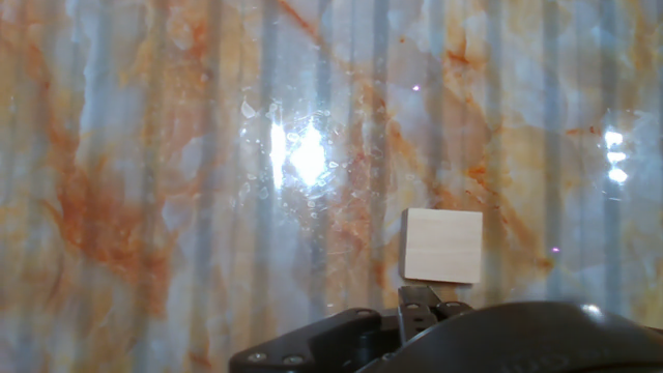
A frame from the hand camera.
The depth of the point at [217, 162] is 37.4 centimeters.
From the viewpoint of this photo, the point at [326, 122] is 37.6 centimeters away.
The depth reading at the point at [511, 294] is 36.2 centimeters.
